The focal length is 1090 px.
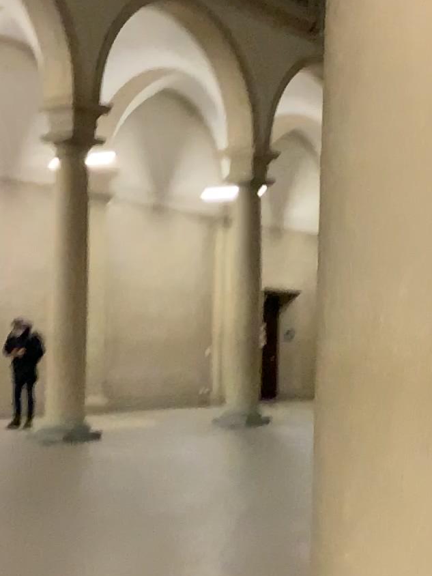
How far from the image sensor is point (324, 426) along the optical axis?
8.46 feet

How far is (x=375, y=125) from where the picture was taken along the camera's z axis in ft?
8.31

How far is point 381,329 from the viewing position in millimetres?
2484

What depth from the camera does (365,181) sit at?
254 cm
